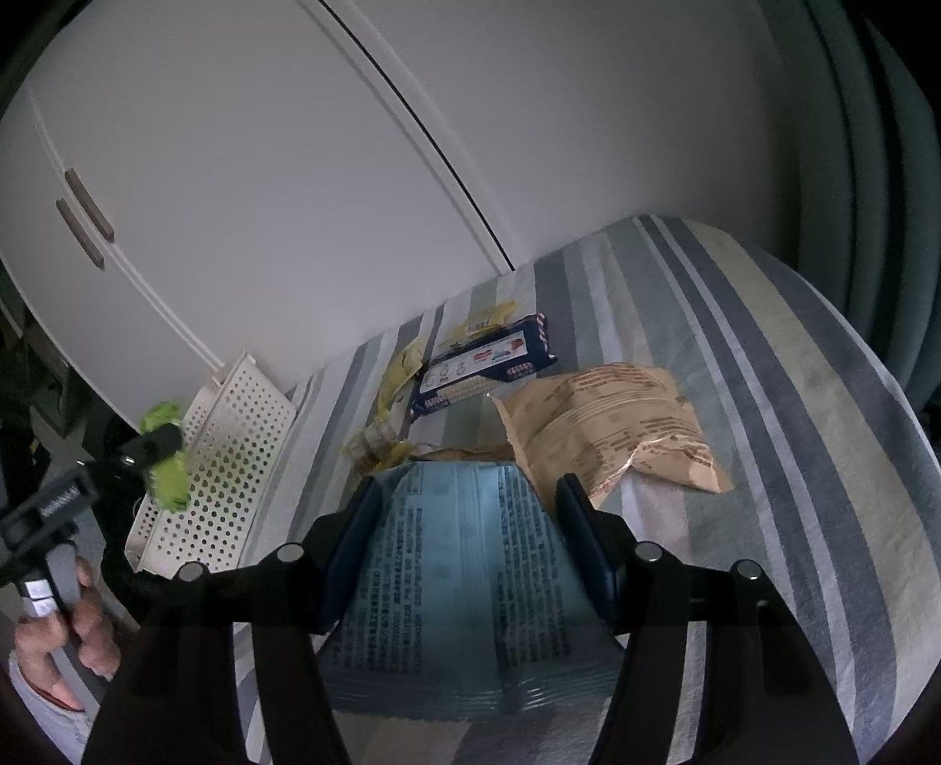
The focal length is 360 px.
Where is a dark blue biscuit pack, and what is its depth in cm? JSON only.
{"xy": [514, 352], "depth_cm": 23.5}
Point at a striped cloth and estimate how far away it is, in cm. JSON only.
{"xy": [671, 275], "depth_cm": 22.1}
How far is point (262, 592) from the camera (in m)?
0.059
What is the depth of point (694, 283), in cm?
20.4
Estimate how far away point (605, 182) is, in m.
0.262
